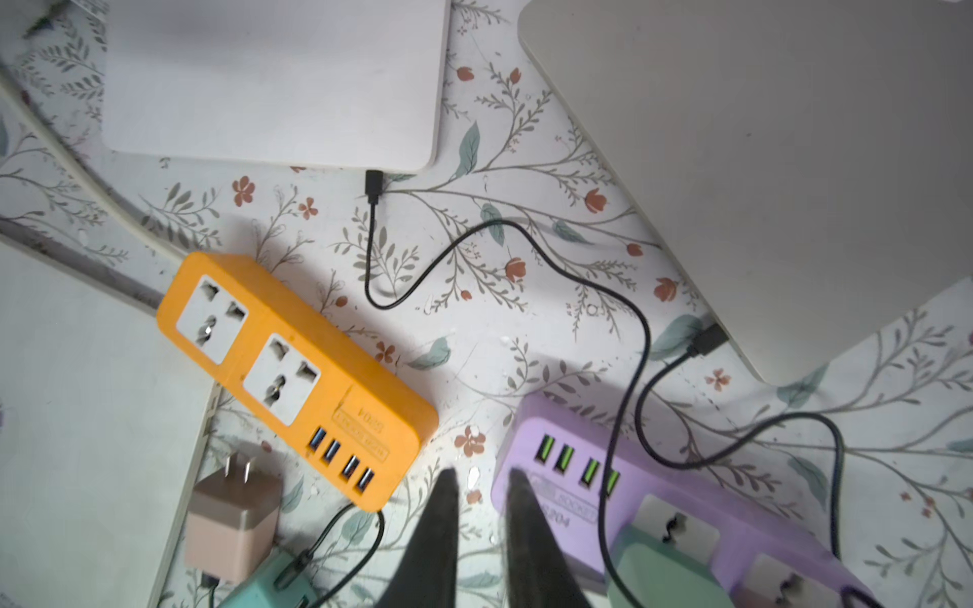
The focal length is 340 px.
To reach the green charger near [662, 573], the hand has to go right.
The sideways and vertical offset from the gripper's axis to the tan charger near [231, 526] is 139 mm left and 101 mm down.
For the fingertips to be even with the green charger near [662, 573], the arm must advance 10 mm.
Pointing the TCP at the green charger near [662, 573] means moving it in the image down.
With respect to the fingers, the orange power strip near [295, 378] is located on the left.
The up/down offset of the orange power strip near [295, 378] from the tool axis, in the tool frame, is 25 mm down.
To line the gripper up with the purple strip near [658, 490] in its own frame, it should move 77 mm right and 50 mm down.
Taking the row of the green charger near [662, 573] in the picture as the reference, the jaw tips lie above it.
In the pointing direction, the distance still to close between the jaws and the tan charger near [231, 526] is 52 mm.
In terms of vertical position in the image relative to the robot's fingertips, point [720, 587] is further down.
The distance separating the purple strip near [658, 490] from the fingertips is 99 mm.
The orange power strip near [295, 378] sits 175 mm from the camera.
